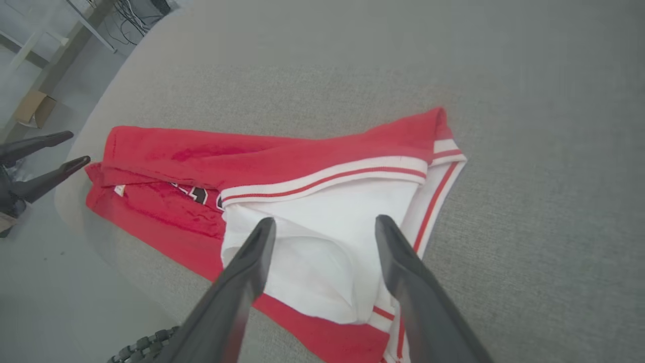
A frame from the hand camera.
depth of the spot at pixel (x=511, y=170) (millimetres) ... 156
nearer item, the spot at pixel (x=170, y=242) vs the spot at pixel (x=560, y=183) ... spot at pixel (x=560, y=183)
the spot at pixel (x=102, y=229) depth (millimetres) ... 315
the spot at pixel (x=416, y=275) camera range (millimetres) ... 71
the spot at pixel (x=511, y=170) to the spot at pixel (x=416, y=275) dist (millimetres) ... 133
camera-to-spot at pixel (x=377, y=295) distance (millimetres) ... 152
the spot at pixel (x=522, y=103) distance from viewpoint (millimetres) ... 167
